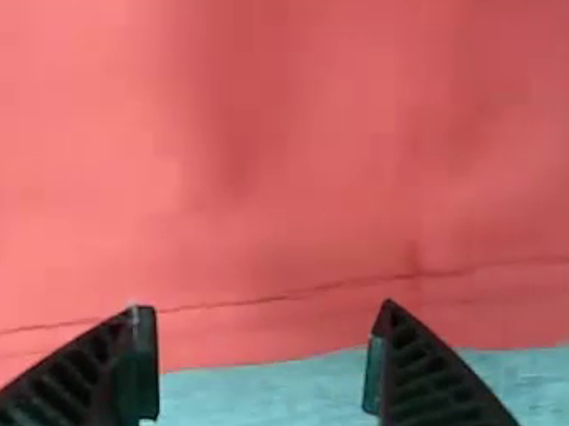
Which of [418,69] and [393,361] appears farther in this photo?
[418,69]

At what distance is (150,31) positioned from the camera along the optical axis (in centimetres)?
13.2

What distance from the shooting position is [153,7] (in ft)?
0.426

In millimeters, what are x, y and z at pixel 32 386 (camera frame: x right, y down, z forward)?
(-35, 24, 104)

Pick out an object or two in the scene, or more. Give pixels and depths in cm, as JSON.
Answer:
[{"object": "red shirt", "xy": [175, 62], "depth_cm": 13.5}]

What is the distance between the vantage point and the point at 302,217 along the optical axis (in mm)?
154

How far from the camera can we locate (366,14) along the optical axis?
0.133m

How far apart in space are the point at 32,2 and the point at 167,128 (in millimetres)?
33

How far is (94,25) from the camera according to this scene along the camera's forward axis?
13.1cm

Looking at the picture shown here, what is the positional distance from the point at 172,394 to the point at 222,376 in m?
0.014

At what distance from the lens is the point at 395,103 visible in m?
0.142

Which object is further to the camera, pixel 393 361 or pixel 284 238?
pixel 284 238

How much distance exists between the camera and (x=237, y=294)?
164mm

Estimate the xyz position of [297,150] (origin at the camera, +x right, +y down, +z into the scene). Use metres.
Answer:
(0.002, -0.012, 0.146)

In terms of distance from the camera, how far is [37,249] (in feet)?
0.509

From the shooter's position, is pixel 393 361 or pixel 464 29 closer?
pixel 393 361

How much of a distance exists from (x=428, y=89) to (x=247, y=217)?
42 millimetres
